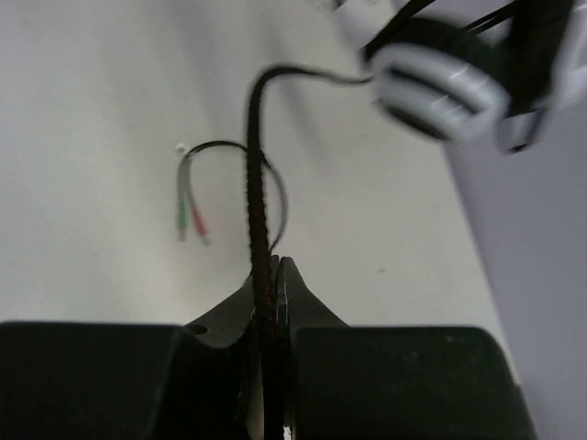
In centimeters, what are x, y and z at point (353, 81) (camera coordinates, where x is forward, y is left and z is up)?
(58.2, -9.7, 23.5)

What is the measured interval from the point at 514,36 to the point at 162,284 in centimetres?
36.8

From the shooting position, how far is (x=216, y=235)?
0.430 metres

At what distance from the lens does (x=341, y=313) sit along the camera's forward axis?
49.2 centimetres

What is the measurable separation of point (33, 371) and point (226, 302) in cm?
6.6

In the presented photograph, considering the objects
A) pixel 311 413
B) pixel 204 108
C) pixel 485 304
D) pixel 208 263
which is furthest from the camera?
pixel 485 304

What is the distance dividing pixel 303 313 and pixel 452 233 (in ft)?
1.995

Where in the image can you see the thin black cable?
[257, 183]

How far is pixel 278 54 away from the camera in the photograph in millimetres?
523

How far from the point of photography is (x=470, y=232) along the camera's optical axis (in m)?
0.631

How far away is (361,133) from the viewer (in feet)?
1.874

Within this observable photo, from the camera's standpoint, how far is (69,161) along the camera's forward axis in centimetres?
37.0

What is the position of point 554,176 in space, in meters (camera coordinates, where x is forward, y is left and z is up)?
(0.504, -0.370, 0.070)

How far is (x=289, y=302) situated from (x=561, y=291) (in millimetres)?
599

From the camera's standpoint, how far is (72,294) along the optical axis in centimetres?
35.0

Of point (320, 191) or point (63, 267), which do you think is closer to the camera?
point (63, 267)

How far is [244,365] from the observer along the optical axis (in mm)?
48

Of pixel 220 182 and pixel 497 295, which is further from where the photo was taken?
pixel 497 295
